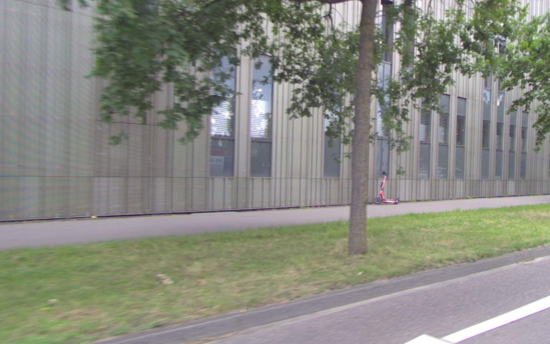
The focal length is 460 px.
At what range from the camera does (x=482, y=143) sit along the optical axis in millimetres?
21061

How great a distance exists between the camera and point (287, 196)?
48.8 feet

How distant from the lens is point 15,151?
1081cm

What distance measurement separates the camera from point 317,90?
37.4 feet

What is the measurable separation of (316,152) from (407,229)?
5.73 metres

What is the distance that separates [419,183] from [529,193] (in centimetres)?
966

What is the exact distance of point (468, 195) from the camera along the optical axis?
2054cm

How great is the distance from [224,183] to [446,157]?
10857 millimetres

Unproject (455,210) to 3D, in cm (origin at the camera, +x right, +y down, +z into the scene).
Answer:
(579, 120, 1407)

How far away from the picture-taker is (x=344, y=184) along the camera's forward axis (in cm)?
1624

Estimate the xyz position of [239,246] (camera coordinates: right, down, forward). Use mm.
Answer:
(-626, 1313, 8540)

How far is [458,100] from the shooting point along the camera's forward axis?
19.9 metres

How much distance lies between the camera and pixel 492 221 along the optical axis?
11379 mm

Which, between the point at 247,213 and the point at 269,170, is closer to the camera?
the point at 247,213

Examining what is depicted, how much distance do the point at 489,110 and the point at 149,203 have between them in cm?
1681

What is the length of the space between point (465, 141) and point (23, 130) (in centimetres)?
1717

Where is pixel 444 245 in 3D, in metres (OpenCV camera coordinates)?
(3.09, 1.30, 8.02)

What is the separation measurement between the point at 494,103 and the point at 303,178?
1238 cm

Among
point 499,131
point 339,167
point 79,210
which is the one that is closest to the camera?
point 79,210

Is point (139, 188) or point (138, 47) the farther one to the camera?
point (139, 188)

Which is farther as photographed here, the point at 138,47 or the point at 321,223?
the point at 321,223

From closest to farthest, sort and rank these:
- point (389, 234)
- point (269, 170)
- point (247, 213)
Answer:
point (389, 234) → point (247, 213) → point (269, 170)

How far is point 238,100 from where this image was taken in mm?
13821
